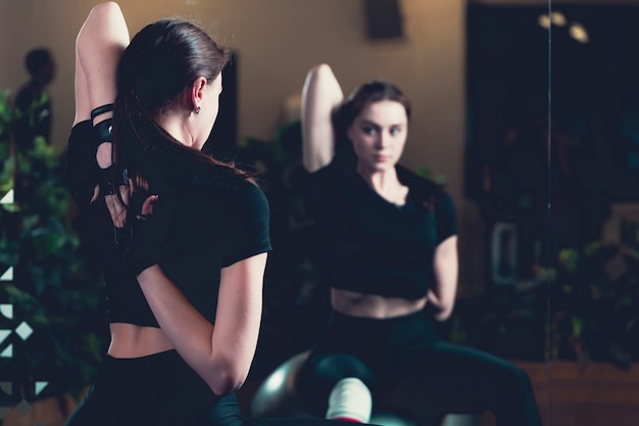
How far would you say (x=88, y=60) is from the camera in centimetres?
194

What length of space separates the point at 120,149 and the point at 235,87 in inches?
22.4

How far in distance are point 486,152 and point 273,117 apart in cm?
72

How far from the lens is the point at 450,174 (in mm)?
2529

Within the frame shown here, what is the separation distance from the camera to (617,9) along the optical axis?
264cm

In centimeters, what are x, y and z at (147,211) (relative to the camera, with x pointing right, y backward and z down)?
(-42, -187, 0)

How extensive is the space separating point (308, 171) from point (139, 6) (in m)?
0.71

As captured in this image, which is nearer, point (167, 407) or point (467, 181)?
point (167, 407)

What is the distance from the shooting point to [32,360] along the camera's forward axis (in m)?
2.43

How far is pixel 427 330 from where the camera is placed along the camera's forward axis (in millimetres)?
2482

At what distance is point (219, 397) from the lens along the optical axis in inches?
68.0

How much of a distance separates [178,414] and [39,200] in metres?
1.05

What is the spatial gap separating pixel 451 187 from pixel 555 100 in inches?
18.8

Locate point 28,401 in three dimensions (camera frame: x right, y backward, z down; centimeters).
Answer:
(-93, -244, 60)

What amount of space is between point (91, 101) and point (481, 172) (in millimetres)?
1284

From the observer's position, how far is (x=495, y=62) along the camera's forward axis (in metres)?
2.56

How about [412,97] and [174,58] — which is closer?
[174,58]

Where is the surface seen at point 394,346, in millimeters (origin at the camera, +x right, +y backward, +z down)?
(236, -2418, 421)

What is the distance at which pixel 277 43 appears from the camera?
7.87ft

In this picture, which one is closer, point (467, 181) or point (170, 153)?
point (170, 153)

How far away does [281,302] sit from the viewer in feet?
8.00
